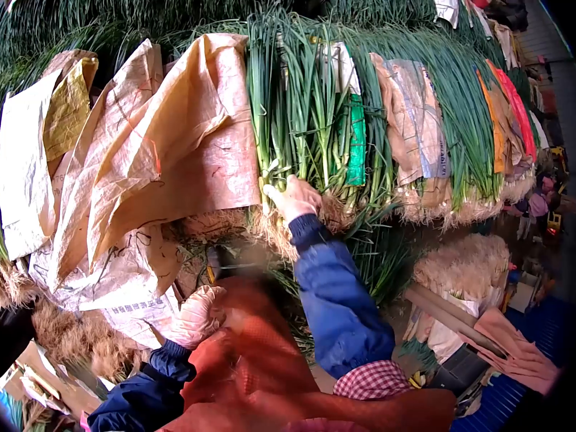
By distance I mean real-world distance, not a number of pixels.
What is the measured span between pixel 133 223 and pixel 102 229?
0.456 ft

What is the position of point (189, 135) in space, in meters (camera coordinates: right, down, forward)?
(-0.233, -0.191, 0.464)

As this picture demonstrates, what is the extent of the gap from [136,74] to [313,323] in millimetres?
668

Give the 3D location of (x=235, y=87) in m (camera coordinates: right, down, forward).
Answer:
(-0.128, -0.322, 0.476)

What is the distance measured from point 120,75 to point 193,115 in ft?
0.76

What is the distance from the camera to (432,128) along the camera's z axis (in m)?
0.62

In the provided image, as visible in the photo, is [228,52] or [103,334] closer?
[228,52]

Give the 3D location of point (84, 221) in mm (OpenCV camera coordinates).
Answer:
(-362, 17, 270)

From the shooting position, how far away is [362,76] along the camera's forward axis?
561 mm

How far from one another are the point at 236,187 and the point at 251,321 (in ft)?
1.26

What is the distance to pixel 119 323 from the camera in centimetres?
89.8

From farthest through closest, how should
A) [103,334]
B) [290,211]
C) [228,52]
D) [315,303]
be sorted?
[103,334]
[228,52]
[290,211]
[315,303]

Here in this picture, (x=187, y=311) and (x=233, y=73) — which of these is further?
(x=233, y=73)

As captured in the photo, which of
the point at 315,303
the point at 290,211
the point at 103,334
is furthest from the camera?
the point at 103,334

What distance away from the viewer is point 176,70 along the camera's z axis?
376mm

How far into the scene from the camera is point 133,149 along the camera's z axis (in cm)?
33.8

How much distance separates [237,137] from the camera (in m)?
0.50

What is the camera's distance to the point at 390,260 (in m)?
0.96

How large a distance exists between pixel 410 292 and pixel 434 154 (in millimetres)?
1218

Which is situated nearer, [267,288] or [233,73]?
[233,73]

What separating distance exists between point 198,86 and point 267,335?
67.8cm

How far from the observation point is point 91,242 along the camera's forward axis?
24.9cm

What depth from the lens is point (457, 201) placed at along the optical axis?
2.253 feet
